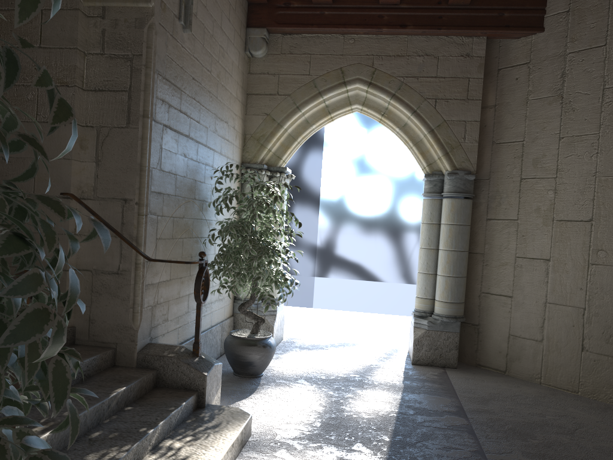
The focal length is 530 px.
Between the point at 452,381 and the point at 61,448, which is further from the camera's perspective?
the point at 452,381

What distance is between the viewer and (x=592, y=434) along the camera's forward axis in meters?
3.28

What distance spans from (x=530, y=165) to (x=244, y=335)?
9.15ft

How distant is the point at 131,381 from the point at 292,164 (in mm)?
4498

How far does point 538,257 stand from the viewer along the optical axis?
4.44 metres

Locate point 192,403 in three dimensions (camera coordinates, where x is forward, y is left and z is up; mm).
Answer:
(2882, 620, -808)

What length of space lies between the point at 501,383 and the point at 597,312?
923 millimetres

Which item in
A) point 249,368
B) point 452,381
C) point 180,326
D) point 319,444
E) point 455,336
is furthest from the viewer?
point 455,336

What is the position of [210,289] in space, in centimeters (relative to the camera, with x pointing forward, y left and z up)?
(428, 77, -28)

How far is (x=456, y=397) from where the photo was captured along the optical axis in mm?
3879

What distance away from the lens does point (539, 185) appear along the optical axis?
4.45 meters

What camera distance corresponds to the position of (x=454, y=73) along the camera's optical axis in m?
4.69

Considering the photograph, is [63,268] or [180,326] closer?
[63,268]

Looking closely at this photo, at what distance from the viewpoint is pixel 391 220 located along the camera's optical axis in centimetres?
665

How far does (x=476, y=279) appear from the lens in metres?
4.91

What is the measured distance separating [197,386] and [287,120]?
2.79 m

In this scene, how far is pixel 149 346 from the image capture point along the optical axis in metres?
3.11

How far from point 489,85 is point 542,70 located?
19.7 inches

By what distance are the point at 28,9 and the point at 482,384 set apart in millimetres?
4289

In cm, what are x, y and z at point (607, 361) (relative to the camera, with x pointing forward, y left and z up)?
(398, -226, -80)

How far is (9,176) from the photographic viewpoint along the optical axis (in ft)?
9.77

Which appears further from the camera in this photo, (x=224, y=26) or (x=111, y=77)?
(x=224, y=26)

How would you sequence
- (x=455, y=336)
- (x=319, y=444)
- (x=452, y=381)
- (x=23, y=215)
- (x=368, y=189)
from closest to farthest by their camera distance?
(x=23, y=215) < (x=319, y=444) < (x=452, y=381) < (x=455, y=336) < (x=368, y=189)
